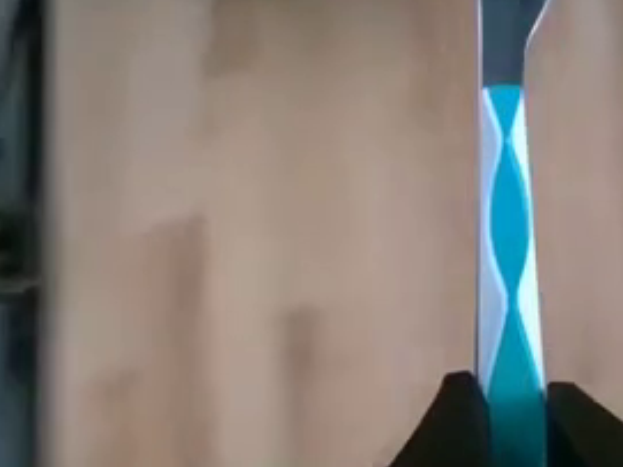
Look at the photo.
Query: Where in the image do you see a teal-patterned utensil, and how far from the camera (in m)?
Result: (506,215), 0.110 metres
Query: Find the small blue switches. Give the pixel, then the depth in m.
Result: I'd need a view that shows the small blue switches, and this one doesn't.
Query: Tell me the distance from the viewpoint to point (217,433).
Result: Somewhere near 0.347 metres.
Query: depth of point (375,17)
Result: 0.357 metres or so.
